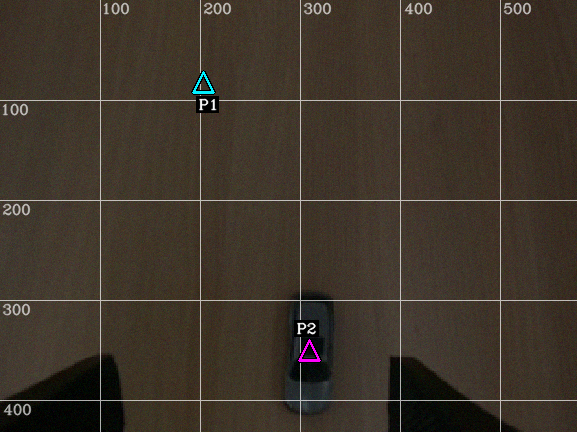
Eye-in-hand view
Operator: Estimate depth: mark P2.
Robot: It's 25.8 cm away.
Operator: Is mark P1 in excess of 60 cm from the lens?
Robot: No.
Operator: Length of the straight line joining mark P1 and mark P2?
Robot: 18.8 cm
